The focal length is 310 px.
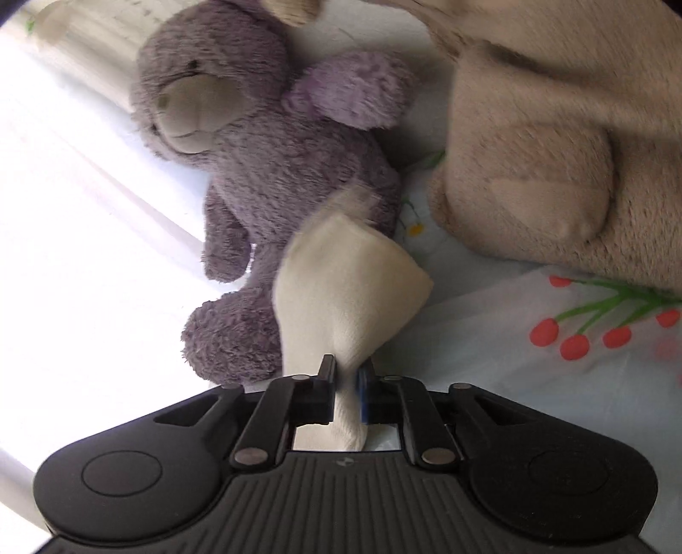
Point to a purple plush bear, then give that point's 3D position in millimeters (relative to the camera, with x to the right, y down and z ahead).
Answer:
(264, 169), at (-66, -95, 241)

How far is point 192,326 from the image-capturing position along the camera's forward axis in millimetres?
270

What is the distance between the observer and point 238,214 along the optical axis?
0.941ft

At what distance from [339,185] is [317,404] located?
200 millimetres

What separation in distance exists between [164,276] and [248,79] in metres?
0.347

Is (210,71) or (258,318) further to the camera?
(258,318)

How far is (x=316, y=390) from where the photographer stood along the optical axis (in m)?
0.094

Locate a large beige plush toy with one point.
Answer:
[555,150]

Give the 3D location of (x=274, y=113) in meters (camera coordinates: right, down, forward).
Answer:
(-0.056, -0.139, 0.223)

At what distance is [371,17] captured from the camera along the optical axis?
173mm

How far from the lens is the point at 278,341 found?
0.258 metres

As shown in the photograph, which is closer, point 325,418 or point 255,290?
point 325,418

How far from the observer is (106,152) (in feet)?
1.155

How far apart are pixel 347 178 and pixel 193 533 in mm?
252

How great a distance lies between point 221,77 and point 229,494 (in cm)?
25.7

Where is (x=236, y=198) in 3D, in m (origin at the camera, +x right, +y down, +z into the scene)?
(-0.097, -0.080, 0.268)

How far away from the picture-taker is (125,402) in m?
0.428

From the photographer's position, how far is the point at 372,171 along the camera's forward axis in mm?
259

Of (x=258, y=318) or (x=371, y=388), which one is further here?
(x=258, y=318)
